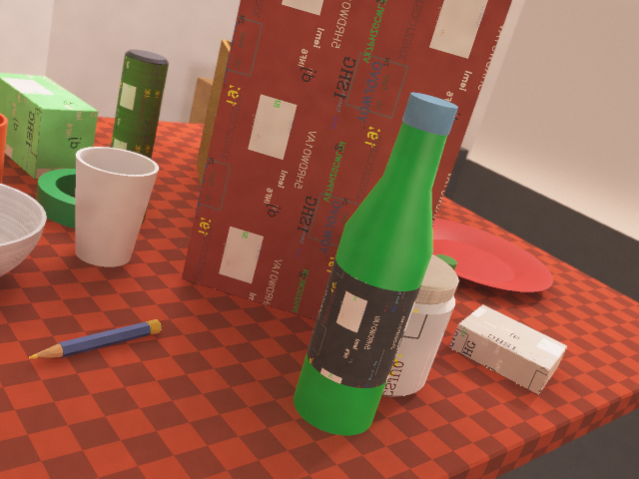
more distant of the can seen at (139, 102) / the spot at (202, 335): can seen at (139, 102)
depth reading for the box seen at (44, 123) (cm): 71
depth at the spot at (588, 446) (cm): 224
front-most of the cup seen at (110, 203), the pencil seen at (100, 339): pencil
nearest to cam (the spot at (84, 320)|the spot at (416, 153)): spot at (416, 153)
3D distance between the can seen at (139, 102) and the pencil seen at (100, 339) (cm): 43
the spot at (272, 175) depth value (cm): 57
